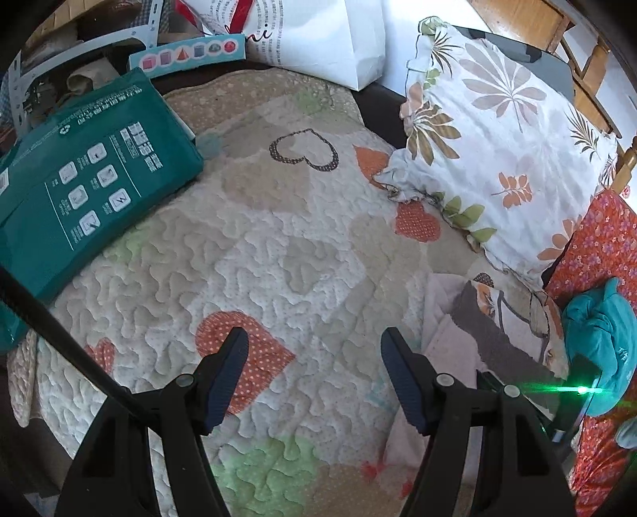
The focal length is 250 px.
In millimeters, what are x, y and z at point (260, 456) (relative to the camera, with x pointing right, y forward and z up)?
(-41, 142, -145)

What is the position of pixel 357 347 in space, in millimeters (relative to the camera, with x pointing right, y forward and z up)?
(39, 213, -73)

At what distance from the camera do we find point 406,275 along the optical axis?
0.896 ft

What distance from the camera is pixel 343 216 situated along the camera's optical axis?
0.286m

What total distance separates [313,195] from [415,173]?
0.562ft

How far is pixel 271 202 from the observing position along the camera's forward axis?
26.4cm

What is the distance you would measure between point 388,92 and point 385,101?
0.041 m

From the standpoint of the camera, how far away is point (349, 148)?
36.7cm

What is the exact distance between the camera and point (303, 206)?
0.275 m

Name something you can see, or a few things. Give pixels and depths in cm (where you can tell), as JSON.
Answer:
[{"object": "orange flowered cloth", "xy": [597, 247]}, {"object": "blue box", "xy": [186, 54]}, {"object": "crumpled teal garment", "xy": [600, 338]}, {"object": "green package", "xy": [80, 179]}, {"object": "white bag", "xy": [330, 35]}, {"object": "quilt", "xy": [247, 254], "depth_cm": 22.6}]

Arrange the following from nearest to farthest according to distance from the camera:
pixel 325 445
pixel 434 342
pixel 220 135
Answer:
pixel 325 445
pixel 434 342
pixel 220 135

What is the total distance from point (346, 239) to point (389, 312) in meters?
0.092

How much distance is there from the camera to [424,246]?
0.307 meters

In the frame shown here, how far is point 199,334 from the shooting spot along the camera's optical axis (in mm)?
179

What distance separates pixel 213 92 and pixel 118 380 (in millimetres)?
381

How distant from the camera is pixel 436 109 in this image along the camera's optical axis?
31.1cm

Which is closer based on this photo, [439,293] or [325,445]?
[325,445]
